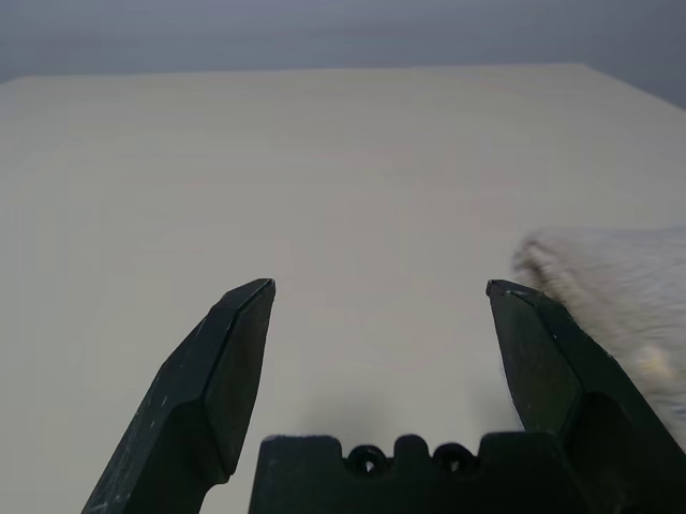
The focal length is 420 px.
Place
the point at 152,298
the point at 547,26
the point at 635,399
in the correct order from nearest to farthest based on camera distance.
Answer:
the point at 635,399
the point at 152,298
the point at 547,26

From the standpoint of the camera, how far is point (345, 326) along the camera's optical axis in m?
0.242

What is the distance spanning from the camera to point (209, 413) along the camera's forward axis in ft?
0.254

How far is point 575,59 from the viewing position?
2.315 ft

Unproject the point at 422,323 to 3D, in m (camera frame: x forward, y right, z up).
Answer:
(0.241, 0.049, -0.040)

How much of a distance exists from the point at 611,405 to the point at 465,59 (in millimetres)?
756

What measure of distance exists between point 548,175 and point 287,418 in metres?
0.351

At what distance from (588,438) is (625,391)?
0.011 m

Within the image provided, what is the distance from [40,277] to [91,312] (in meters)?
0.070

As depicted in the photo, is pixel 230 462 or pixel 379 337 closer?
pixel 230 462

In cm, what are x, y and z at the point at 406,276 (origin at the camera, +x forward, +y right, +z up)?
(28.2, 4.7, -1.5)

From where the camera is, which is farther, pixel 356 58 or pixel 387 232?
pixel 356 58

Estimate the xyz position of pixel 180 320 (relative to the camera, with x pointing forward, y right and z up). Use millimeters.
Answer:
(251, -94, -40)

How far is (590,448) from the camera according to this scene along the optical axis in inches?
3.02

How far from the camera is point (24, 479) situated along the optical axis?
16.9 centimetres

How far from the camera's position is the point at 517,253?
11.82 inches

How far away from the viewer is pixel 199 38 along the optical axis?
721 millimetres

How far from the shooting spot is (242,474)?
6.54 inches

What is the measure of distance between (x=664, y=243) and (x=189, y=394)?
0.353 meters

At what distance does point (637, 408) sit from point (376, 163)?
0.398 meters

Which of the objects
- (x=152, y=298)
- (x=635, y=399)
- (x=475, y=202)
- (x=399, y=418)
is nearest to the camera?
(x=635, y=399)

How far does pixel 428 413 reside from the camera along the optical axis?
19.0 centimetres

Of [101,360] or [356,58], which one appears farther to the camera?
[356,58]
